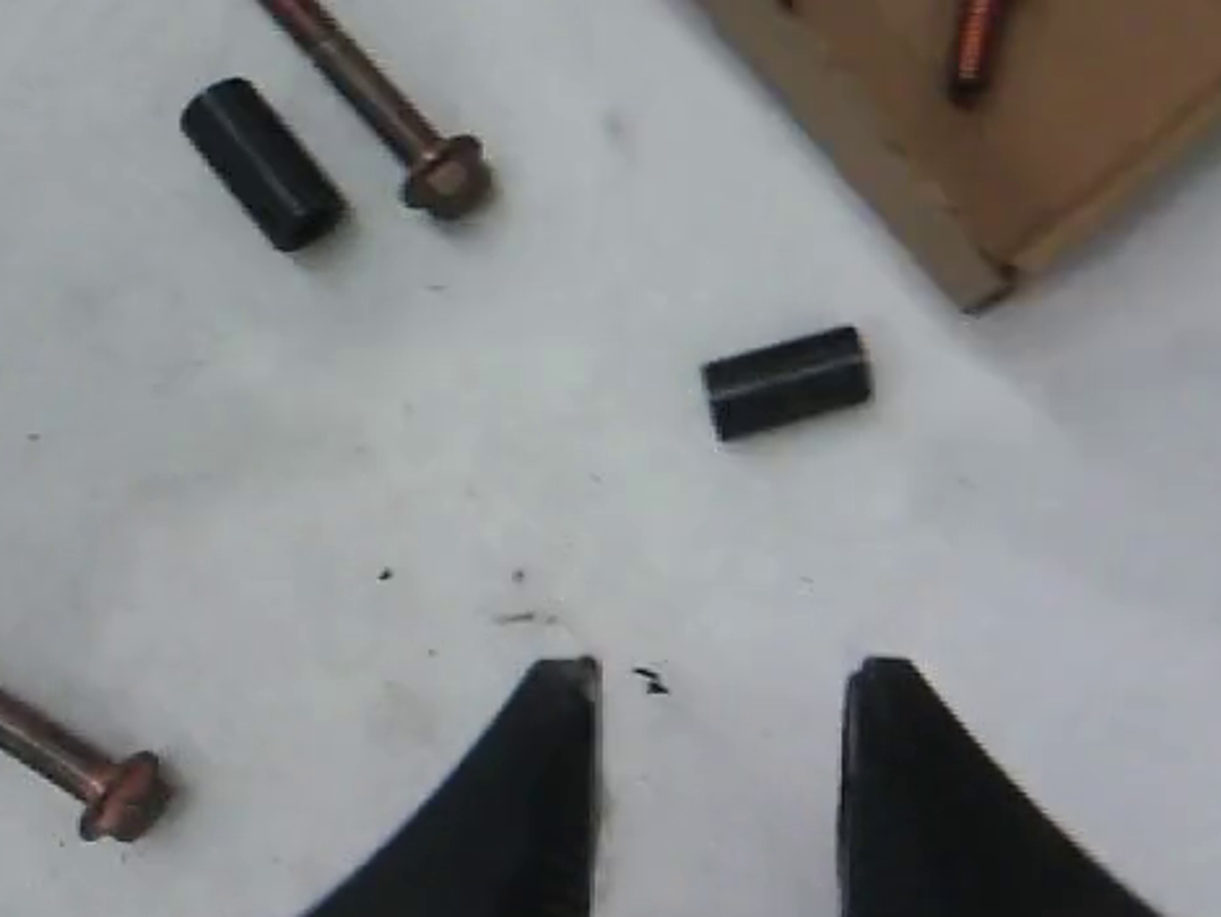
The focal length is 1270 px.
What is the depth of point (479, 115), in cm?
28.5
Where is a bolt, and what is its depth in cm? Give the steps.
Position in the image: (445, 185)
Endpoints: (258, 2), (477, 204)
Apparent span = √((477 - 258)² + (204 - 2)²) = 298 px
True span ≈ 6.6 cm
Distance from the camera = focal length × true span / apparent span = 1270 × 6.6 / 298 = 28.1 cm
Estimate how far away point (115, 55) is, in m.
0.29
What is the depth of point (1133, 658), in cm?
28.1
